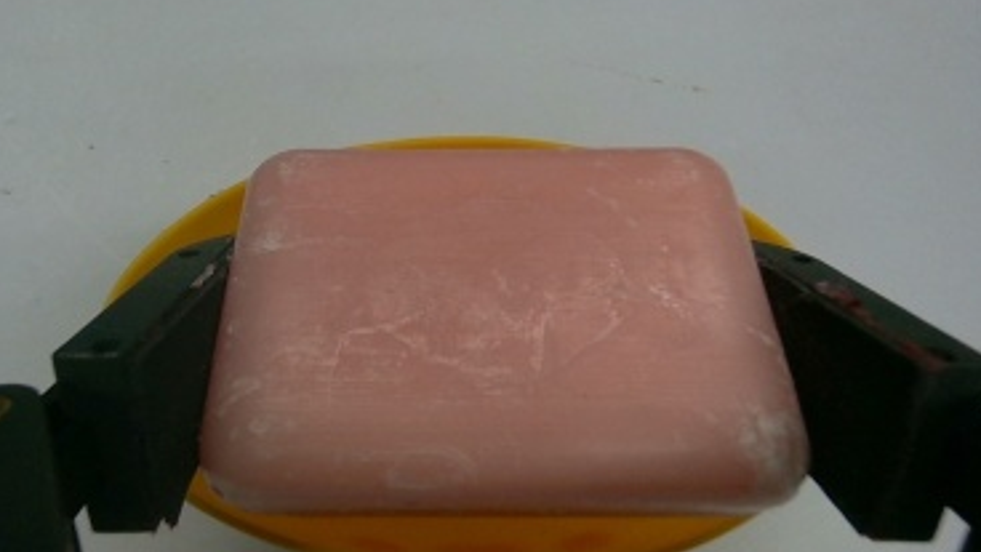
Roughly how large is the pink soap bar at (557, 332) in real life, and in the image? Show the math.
Actual size ≈ 6.4 cm
Edge pixels: (222, 332), (774, 332)
Size in pixels = 774 − 222 = 552 px
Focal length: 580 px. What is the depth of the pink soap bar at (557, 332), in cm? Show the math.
Distance = focal length × actual size / size in pixels = 580 × 6.4 / 552 = 6.7 cm
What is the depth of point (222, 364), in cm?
6.6
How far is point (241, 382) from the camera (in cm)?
6.4
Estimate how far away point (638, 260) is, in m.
0.070
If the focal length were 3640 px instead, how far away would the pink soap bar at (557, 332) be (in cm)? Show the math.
Distance = focal length × actual size / size in pixels = 3640 × 6.4 / 552 = 42.2 cm
